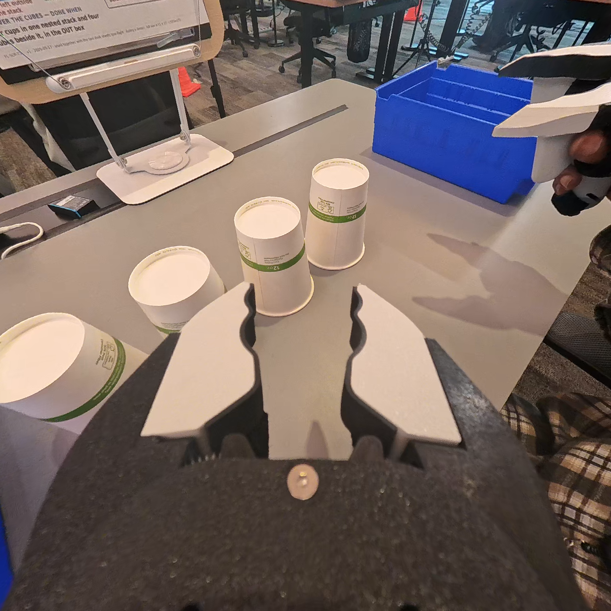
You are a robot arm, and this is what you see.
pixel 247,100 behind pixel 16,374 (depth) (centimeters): 243.0
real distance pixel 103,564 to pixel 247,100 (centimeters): 335.8
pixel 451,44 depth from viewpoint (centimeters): 305.1
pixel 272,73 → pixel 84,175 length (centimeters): 354.9
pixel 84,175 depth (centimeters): 49.0
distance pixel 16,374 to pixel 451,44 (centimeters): 468.8
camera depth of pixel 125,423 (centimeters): 6.2
